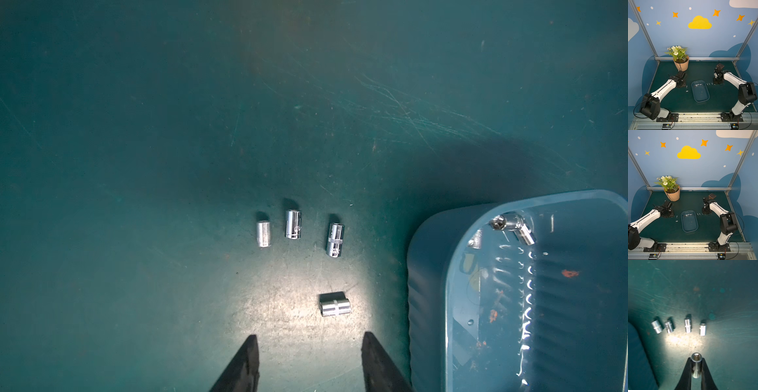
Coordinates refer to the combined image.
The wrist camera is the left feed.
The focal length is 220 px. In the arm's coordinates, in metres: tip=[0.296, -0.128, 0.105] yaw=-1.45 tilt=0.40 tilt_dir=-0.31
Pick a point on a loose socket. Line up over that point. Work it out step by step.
Loose socket: pixel (335, 304)
Spot straight below the gripper: (292, 254)
Offset right in the image ~ 0.035 m
Offset up in the image ~ -0.041 m
Image right, in the arm's axes = (cos(yaw), sin(yaw)) = (cos(-1.45), sin(-1.45)) = (0.121, -0.993)
Image up, in the arm's axes = (-sin(yaw), cos(yaw)) = (0.993, 0.121)
Move = offset right * image right + offset up * image up = 0.035 * (0.121, -0.993) + (-0.041) * (0.993, 0.121) = (-0.036, -0.040) m
New position = tip + move = (0.296, -0.128) + (-0.036, -0.040) = (0.260, -0.168) m
Length of the move = sqrt((-0.036)**2 + (-0.040)**2) = 0.054 m
Already lined up (within 0.02 m)? 0.054 >= 0.02, so no
